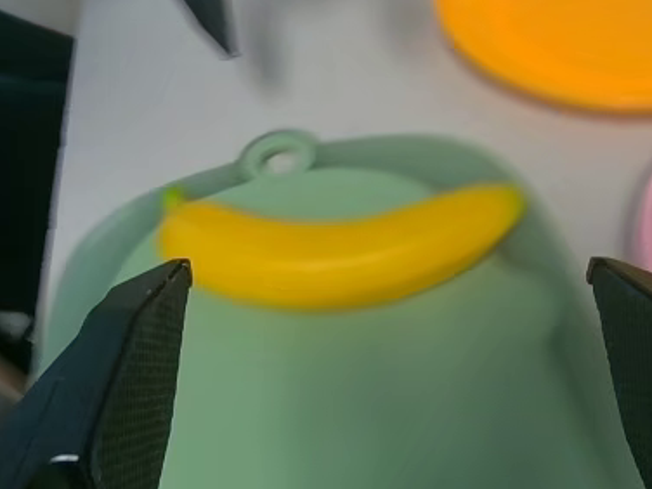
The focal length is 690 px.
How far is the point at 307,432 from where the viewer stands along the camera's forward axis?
25.1cm

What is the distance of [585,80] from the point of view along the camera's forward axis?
13.10 inches

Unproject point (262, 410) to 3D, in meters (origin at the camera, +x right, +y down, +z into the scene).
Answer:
(-0.024, 0.063, 0.261)

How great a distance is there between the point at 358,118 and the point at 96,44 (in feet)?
0.594

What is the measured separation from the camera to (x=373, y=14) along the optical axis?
40.1 cm

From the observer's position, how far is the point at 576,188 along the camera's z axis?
303mm

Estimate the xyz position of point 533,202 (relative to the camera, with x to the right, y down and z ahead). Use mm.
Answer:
(91, -19, 299)

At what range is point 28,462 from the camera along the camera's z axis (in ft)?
0.253

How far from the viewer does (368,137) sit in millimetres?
343

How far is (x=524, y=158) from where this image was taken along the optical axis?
1.048 ft

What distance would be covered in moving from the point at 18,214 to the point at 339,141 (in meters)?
0.320

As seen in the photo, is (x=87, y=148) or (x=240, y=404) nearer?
(x=240, y=404)

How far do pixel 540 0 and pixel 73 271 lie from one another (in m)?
0.288

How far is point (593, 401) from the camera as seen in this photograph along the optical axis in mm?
238

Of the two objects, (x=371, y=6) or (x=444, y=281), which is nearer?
(x=444, y=281)

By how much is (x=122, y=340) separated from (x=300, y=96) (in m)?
0.286

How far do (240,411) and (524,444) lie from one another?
4.15 inches

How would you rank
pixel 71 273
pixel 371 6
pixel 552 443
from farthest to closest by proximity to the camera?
1. pixel 371 6
2. pixel 71 273
3. pixel 552 443

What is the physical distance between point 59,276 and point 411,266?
15.9 cm

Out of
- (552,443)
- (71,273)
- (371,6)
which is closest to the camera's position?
(552,443)

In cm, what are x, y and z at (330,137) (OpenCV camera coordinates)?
(0.2, -5.4, 34.6)

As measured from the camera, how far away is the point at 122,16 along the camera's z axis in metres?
0.434
